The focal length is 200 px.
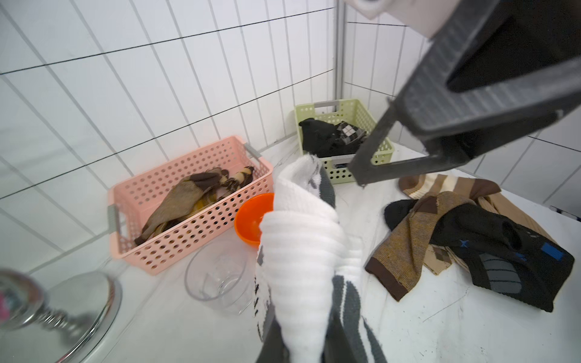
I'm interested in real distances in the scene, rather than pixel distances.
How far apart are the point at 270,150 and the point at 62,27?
0.44 meters

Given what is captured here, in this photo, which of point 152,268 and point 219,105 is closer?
point 152,268

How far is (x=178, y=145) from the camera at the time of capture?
0.51 meters

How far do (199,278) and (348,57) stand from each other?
28.44 inches

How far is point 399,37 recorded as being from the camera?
0.54 m

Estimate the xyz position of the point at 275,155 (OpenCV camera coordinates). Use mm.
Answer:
(-72, -75, 602)

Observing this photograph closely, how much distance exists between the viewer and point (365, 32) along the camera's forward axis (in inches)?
23.76

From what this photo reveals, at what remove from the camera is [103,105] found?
0.39 metres

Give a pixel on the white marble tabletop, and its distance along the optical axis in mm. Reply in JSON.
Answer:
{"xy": [408, 330], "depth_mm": 282}

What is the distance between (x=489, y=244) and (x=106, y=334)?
0.59 m

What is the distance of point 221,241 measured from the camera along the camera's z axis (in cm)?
40.0

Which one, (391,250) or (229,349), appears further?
(391,250)

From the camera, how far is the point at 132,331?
30.3 cm

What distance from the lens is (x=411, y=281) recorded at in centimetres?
32.3

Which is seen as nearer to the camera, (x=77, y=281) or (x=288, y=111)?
(x=77, y=281)

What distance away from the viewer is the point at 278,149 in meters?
0.62

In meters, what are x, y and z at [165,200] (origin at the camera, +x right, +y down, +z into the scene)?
(-0.250, 0.032, 0.377)

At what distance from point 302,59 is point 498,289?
663 millimetres
